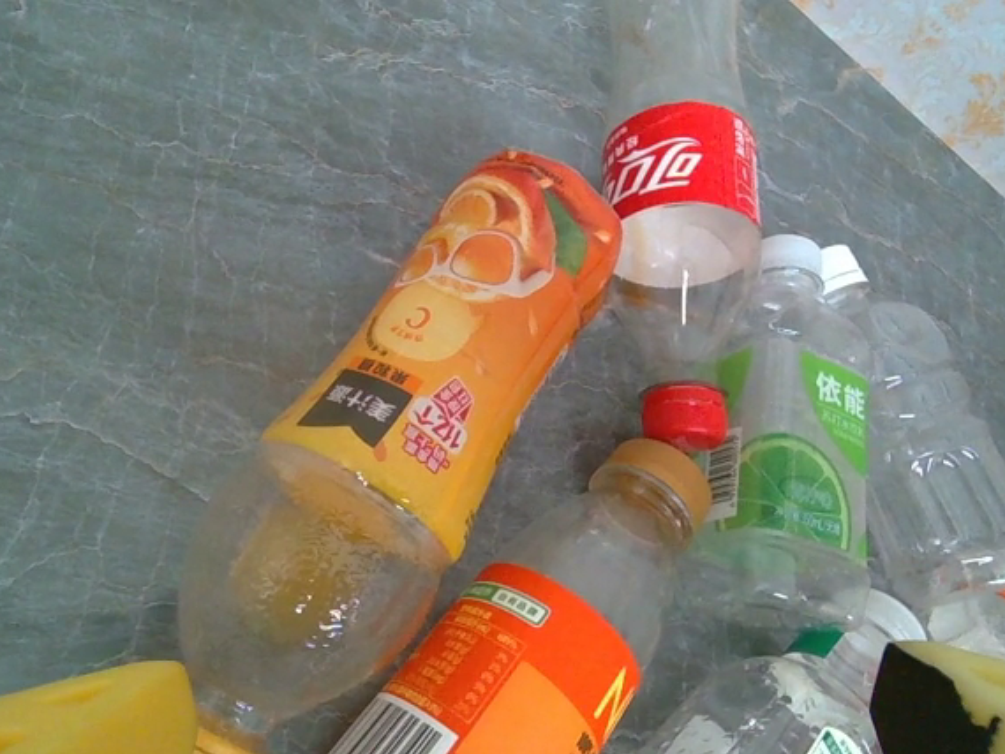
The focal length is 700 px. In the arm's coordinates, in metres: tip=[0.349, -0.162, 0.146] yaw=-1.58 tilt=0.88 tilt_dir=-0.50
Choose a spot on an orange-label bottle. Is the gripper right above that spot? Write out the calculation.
Orange-label bottle: at (473, 749)
Going straight down, the gripper lands at: (363, 664)
Gap right in the picture ≈ 0.025 m
Gap up in the picture ≈ -0.020 m
Picture right, in the arm's axes = (cos(yaw), sin(yaw)) = (cos(-1.58), sin(-1.58)) = (-0.009, -1.000)
Picture up, in the arm's axes = (-sin(yaw), cos(yaw)) = (1.000, -0.009)
Move = gap right × picture right + gap up × picture up = 0.025 × (-0.009, -1.000) + (-0.020) × (1.000, -0.009) = (-0.020, -0.025) m
Target = tip + move = (0.349, -0.162) + (-0.020, -0.025) = (0.329, -0.187) m
Length of the move = √((-0.020)² + (-0.025)²) = 0.032 m
Lined up (within 0.02 m)? 0.032 ≥ 0.02, so no
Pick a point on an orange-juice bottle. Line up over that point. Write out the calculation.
Orange-juice bottle: at (321, 554)
Going straight down, the gripper lands at: (363, 664)
Gap right in the picture ≈ -0.013 m
Gap up in the picture ≈ 0.025 m
Picture right, in the arm's axes = (cos(yaw), sin(yaw)) = (cos(-1.58), sin(-1.58)) = (-0.009, -1.000)
Picture up, in the arm's axes = (-sin(yaw), cos(yaw)) = (1.000, -0.009)
Move = gap right × picture right + gap up × picture up = -0.013 × (-0.009, -1.000) + 0.025 × (1.000, -0.009) = (0.025, 0.013) m
Target = tip + move = (0.349, -0.162) + (0.025, 0.013) = (0.374, -0.149) m
Length of the move = √(0.025² + 0.013²) = 0.028 m
Lined up before moving (within 0.02 m)? 0.028 ≥ 0.02, so no
